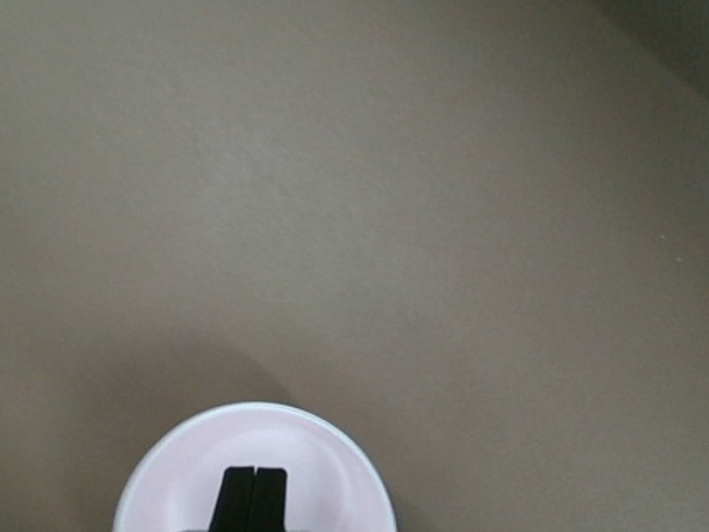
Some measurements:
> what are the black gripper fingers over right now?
the pale round dish
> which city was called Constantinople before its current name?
Istanbul, in Turkey, was formerly called Constantinople.
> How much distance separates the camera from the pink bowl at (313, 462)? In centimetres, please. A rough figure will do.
31 cm from the camera.
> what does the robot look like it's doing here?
It seems to be reaching down to a bowl or plate, maybe to pick it up or put something in it.
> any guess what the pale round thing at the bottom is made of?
It looks like smooth plastic or glazed ceramic, but I can't tell which from here.
